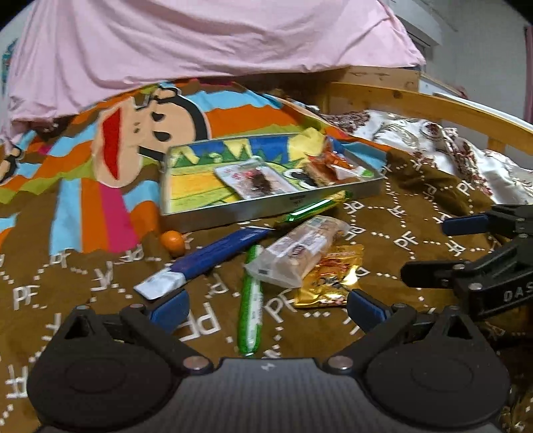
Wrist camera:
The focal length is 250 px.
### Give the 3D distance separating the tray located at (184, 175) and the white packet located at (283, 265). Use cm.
About 31.1cm.

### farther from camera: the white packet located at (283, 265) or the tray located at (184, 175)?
The tray.

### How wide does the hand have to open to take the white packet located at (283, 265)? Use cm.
About 4.2cm.

